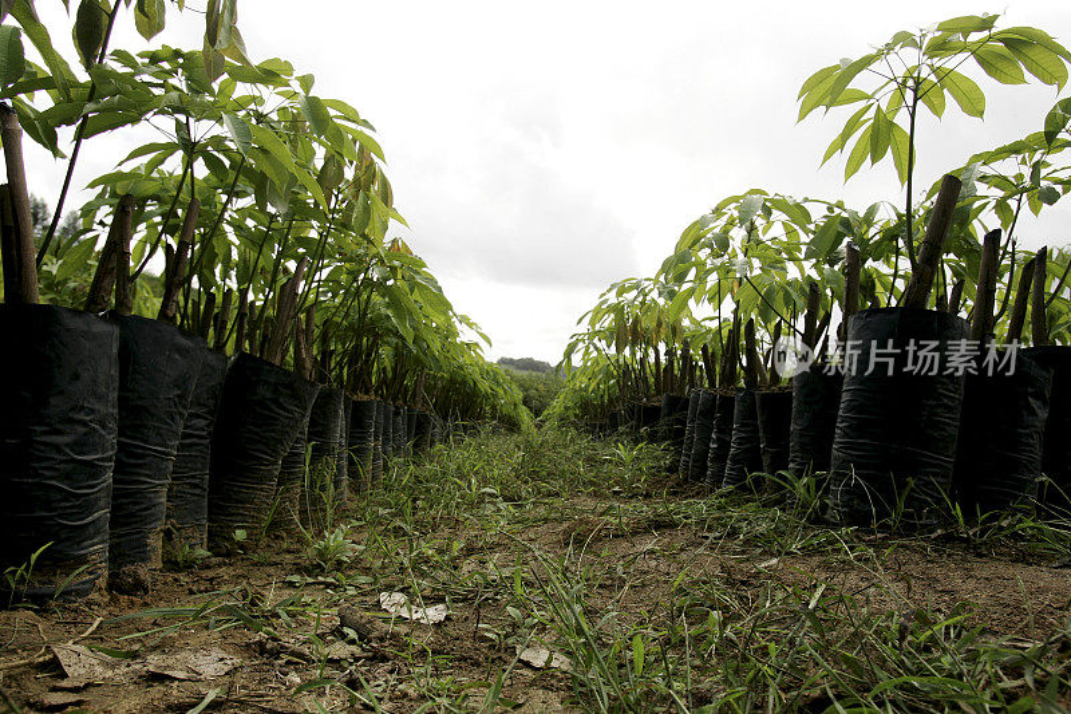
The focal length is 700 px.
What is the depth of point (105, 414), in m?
0.617
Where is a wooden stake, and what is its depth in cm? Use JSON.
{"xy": [932, 244], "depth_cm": 83.9}
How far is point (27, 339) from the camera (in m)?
0.577
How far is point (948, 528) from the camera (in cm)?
83.3
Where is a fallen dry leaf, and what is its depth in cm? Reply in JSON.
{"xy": [142, 667], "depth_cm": 51.3}
